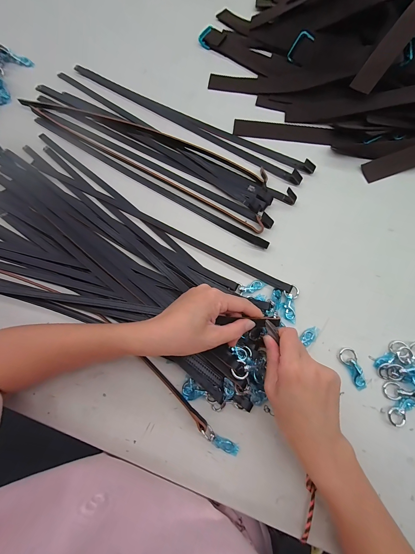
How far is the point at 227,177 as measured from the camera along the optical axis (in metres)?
0.408

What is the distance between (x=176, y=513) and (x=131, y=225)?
36.8 cm

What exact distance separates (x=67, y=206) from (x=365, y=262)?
19.02 inches

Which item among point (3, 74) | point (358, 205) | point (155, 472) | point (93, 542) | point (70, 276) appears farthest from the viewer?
point (3, 74)

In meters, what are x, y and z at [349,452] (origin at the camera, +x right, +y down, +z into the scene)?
(0.147, 0.182, 0.251)

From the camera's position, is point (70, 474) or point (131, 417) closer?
point (70, 474)

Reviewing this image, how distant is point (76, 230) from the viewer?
372mm

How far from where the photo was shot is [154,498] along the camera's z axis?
264 millimetres

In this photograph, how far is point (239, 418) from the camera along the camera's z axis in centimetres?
31.8

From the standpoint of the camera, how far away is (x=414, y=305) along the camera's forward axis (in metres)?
0.359

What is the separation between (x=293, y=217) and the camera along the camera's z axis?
391 mm

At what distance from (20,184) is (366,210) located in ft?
1.886

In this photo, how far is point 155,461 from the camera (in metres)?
0.303

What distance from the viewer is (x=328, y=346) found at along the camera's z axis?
34.2 cm

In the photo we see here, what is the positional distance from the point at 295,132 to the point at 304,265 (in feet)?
0.837

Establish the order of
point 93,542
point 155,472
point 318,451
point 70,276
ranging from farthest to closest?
1. point 70,276
2. point 155,472
3. point 318,451
4. point 93,542

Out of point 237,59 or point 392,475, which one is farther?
point 237,59

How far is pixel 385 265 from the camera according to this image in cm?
37.2

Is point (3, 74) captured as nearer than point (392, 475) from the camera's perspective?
No

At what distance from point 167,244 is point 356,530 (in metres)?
0.392

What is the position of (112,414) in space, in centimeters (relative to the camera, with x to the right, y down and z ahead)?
(-12.5, 18.2, 32.0)

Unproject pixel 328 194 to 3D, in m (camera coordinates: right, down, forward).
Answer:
(0.202, -0.137, 0.401)

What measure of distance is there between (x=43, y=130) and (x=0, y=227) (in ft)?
0.652
